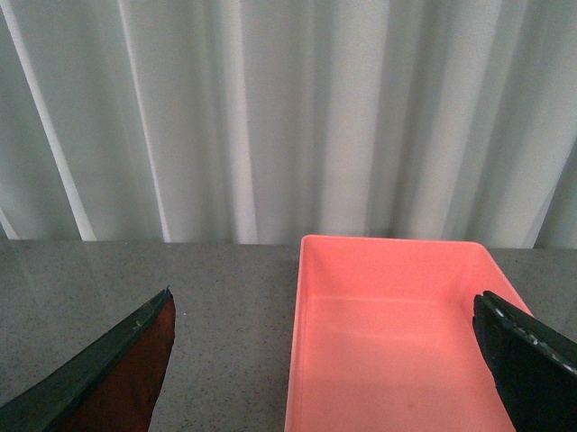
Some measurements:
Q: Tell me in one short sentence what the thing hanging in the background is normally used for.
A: A curtain is normally used to block light or screen off an area.
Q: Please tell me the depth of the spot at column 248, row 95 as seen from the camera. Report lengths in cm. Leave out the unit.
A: 53.8
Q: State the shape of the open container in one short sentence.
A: It is rectangular with rounded corners.
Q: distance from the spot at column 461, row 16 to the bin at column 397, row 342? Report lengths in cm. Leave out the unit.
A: 43.9
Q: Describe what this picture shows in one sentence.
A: An empty pinkish-orange bin sits on a dark grey speckled surface in front of a pale grey curtain, with dark gripper fingers at the left and right edges.
